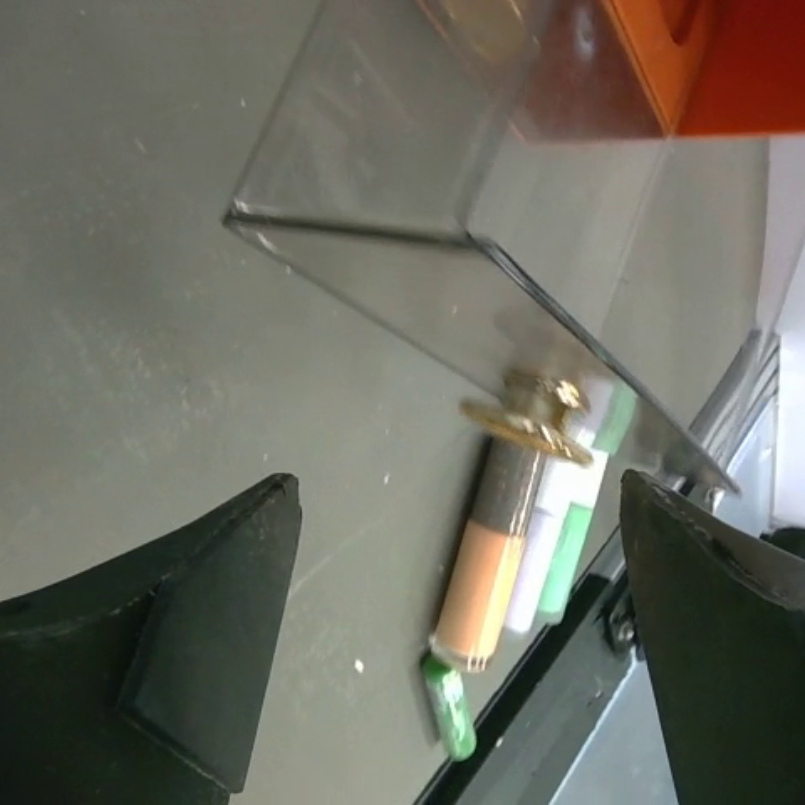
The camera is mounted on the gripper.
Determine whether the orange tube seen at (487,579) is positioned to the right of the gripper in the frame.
yes
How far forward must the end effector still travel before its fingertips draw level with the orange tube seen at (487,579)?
6.3 centimeters forward.
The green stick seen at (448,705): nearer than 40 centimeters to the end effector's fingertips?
yes
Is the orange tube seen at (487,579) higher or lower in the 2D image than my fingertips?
Lower.
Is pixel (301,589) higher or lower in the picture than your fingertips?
Lower.
